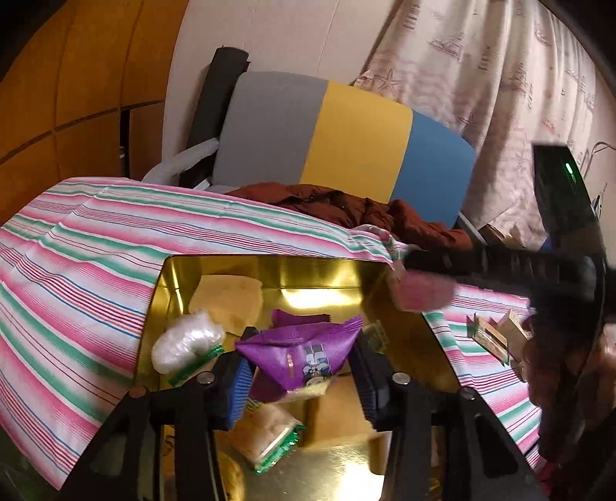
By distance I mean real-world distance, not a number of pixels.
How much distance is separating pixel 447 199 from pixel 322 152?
601 millimetres

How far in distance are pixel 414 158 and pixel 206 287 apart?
95.4 cm

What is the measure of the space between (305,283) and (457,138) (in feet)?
3.515

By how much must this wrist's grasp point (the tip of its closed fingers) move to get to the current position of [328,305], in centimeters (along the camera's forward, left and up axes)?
(16.4, -3.2, -1.1)

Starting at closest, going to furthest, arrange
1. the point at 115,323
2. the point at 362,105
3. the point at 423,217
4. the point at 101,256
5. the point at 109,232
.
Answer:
the point at 115,323
the point at 101,256
the point at 109,232
the point at 362,105
the point at 423,217

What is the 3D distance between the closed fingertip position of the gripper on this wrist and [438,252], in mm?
100

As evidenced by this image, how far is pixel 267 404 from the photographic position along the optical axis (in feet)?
0.536

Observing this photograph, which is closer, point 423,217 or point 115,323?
point 115,323

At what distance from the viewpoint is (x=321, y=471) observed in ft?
0.476

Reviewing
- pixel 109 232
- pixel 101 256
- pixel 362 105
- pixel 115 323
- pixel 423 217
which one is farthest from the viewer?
pixel 423 217

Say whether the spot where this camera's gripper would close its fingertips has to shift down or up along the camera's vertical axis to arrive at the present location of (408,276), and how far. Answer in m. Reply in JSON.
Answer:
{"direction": "up", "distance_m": 0.030}

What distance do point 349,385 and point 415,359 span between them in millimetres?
115

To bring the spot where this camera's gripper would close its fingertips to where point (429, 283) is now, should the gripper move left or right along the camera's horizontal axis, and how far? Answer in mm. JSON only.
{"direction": "right", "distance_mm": 88}

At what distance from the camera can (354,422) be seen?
15.1 centimetres

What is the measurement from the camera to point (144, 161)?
979 mm

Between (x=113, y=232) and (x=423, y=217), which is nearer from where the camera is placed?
(x=113, y=232)

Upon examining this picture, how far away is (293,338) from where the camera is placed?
0.098 meters

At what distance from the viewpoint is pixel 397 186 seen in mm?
888

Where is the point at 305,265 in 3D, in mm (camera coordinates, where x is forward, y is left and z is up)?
(280, -3, 4)

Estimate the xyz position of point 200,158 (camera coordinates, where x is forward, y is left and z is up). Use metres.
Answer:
(0.736, 0.371, 0.400)

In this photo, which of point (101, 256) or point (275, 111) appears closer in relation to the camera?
point (101, 256)

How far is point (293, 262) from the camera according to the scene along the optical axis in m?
0.273

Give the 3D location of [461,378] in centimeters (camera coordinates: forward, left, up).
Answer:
(24.3, -21.5, -14.7)

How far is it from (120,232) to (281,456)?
15.16 inches

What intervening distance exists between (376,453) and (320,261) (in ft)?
0.724

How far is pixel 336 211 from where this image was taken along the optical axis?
669 mm

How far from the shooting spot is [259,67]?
2.695 ft
